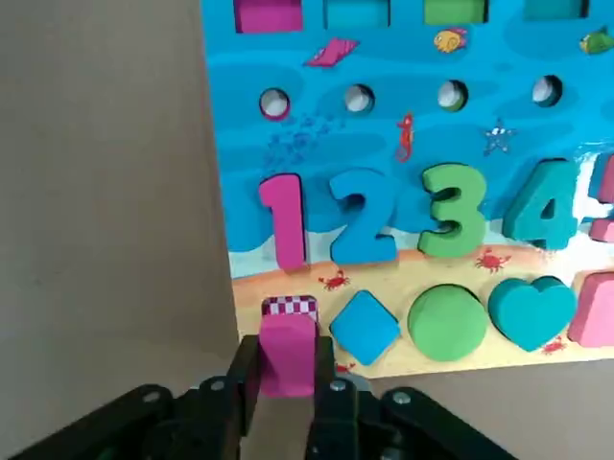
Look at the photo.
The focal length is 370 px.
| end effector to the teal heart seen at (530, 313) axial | 1.5 centimetres |
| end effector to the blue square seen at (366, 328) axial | 1.1 centimetres |
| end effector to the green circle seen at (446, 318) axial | 1.3 centimetres |
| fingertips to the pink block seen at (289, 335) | 1.4 centimetres |
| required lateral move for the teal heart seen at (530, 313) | right |
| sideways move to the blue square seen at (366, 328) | 3.4 centimetres right |
